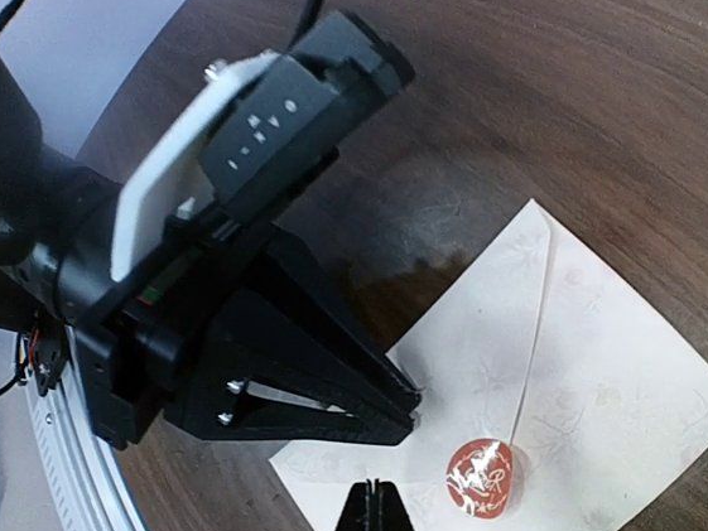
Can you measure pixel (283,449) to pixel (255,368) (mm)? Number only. 84
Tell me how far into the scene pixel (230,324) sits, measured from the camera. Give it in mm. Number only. 113
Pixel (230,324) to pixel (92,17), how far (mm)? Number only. 497
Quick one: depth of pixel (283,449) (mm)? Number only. 182
